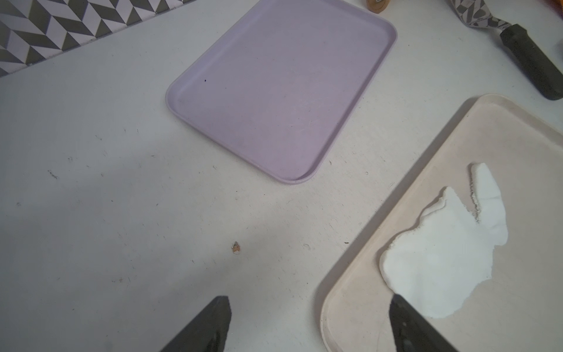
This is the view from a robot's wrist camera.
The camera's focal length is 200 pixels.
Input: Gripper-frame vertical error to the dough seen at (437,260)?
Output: down: 7.8 cm
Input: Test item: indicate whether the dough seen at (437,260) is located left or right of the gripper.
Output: right
